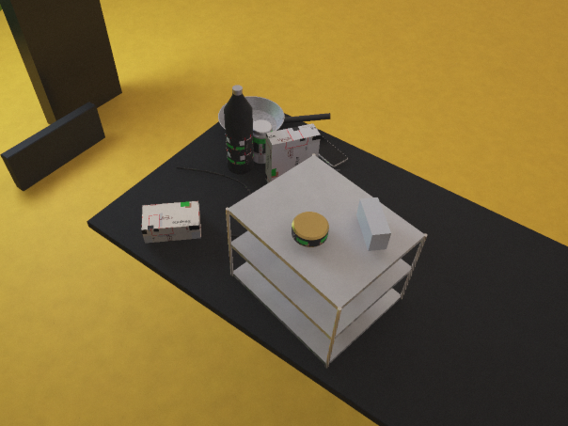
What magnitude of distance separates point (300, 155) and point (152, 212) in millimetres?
481

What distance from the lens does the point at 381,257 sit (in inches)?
44.78

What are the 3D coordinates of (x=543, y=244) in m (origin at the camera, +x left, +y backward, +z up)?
(-0.792, -1.537, -0.098)

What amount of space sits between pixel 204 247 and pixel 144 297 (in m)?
0.997

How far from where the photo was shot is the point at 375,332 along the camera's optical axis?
1.320 metres

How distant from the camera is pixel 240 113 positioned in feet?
4.977

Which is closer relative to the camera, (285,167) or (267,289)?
(267,289)

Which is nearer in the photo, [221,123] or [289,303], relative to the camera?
[289,303]

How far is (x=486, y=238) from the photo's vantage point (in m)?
1.547

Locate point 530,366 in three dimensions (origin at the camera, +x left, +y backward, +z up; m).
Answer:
(-0.626, -1.271, -0.389)

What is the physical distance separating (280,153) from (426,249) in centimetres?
52.6

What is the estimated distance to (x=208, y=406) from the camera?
6.623 feet

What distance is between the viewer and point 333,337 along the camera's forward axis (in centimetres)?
112.9

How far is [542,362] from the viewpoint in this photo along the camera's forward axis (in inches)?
50.35

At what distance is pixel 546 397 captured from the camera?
121.9 cm

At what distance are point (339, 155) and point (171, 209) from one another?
0.618 metres

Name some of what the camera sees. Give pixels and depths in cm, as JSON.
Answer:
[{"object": "box", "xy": [171, 222], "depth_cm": 146.6}, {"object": "bottle", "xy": [239, 133], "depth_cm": 156.3}, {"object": "phone", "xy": [330, 153], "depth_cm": 176.8}, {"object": "jar", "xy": [260, 140], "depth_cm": 164.8}]

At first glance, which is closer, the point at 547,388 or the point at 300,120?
the point at 547,388
